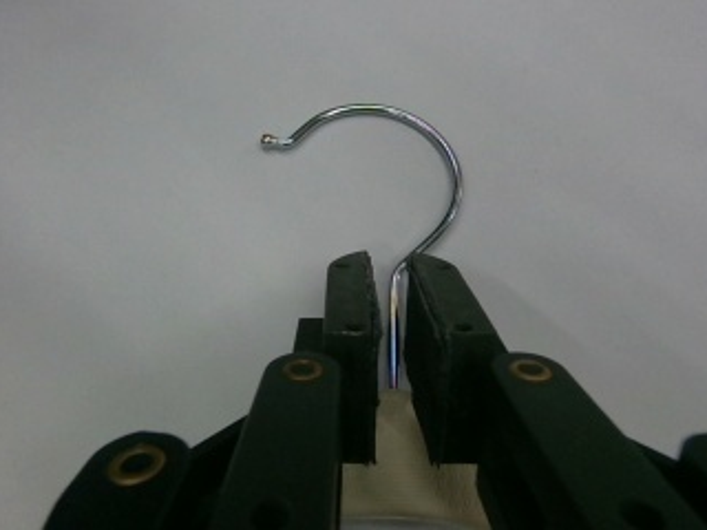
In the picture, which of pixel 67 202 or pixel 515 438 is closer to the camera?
pixel 515 438

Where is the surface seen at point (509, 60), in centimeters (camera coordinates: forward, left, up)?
(13.9, -4.5, 5.9)

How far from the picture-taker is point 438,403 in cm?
7.5

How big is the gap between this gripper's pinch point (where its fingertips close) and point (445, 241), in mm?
20

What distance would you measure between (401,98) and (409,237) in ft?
0.140

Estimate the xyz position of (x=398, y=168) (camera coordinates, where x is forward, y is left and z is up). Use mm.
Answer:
(125, -12, 25)

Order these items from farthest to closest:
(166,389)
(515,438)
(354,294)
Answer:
(166,389), (354,294), (515,438)

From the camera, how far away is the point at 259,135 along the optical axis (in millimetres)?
129

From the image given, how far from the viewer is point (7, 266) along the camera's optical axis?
11.5 cm

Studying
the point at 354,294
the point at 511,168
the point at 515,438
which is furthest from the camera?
the point at 511,168

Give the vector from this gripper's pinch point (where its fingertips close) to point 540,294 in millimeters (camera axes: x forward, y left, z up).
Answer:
(0, -36, -1)

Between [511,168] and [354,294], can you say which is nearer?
[354,294]

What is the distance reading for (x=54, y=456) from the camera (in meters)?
0.099

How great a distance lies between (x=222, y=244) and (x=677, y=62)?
139 millimetres

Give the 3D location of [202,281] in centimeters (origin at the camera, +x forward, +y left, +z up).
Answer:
(11.4, 3.6, -0.4)

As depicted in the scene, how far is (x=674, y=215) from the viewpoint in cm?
12.1

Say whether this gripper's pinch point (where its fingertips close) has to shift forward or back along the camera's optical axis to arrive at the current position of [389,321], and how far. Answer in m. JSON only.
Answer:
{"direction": "back", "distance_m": 0.018}

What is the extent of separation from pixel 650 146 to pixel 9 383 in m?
0.167

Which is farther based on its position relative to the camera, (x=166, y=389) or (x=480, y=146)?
(x=480, y=146)

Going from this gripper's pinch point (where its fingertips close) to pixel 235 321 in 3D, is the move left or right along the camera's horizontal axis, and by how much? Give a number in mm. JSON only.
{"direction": "left", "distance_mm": 35}

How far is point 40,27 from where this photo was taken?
0.143 m

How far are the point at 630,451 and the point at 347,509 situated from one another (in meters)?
0.046

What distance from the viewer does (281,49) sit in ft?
0.460

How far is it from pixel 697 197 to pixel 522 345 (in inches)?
2.47

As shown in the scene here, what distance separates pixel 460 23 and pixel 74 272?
0.128 metres

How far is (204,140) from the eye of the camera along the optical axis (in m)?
0.129

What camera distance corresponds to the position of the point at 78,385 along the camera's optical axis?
10.5cm
